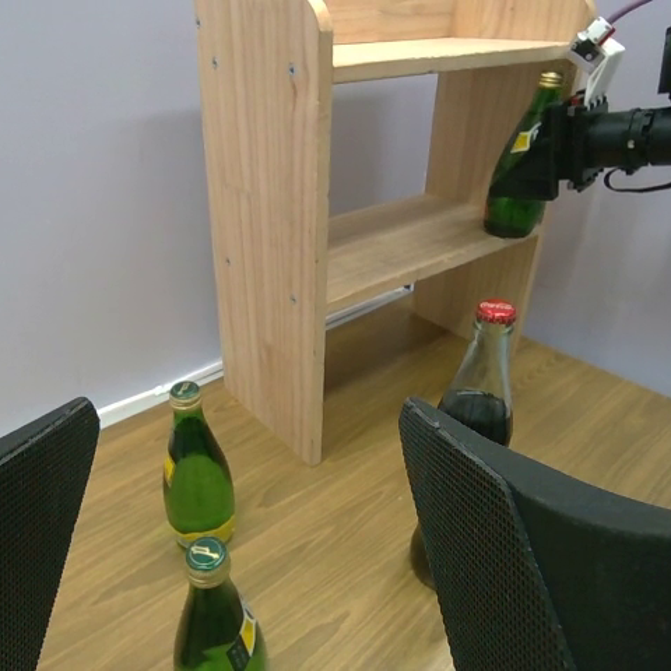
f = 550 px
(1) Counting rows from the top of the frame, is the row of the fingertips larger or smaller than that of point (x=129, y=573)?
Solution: smaller
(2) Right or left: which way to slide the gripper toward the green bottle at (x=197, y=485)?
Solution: left
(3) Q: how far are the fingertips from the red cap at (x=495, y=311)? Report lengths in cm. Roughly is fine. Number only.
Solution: 29
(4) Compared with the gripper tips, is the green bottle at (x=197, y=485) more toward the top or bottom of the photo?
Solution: bottom
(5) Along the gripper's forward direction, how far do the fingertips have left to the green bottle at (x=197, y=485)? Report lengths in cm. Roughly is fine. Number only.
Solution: 14
